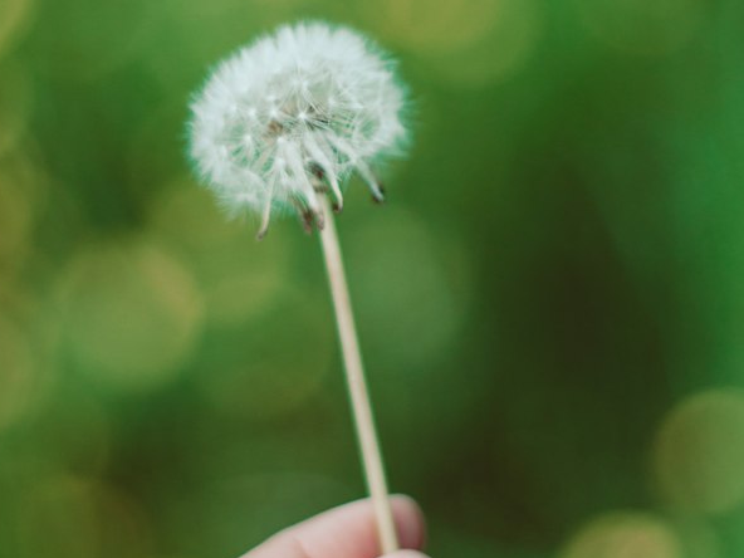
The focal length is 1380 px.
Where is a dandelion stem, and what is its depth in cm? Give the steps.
Location: (356, 377)
Opposite edges: (322, 192), (390, 547)
Size in the image = √((390 - 322)² + (547 - 192)²) = 361 px
Actual size ≈ 6.1 cm
Depth = focal length · actual size / size in the image = 1380 · 6.1 / 361 = 23.3 cm
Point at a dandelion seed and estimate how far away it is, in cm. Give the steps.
Location: (307, 165)
Opposite edges: (278, 29), (386, 549)
Size in the image = √((386 - 278)² + (549 - 29)²) = 531 px
Actual size ≈ 9.8 cm
Depth = focal length · actual size / size in the image = 1380 · 9.8 / 531 = 25.5 cm
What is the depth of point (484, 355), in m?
0.325
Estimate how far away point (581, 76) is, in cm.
33.1
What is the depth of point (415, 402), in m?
0.324
